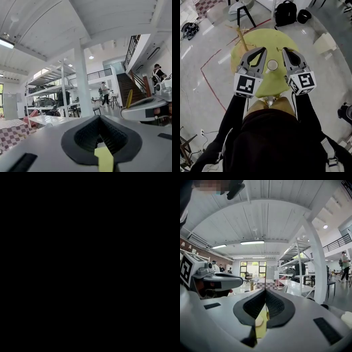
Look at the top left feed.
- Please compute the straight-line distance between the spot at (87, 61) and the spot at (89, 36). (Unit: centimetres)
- I'd say 545.1cm.
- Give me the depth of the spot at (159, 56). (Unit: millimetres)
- The spot at (159, 56) sits about 2046mm away.
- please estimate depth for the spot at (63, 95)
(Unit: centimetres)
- It's 125.7cm away.
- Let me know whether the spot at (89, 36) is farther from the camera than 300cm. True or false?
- false
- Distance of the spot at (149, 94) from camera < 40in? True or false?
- false
